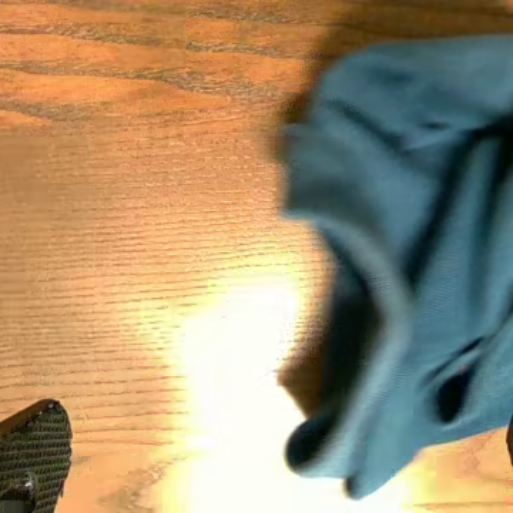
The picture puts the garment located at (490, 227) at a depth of 9.7 inches.
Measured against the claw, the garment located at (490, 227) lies right.
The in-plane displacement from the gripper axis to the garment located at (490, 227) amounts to 4.5 inches right and 0.9 inches down.
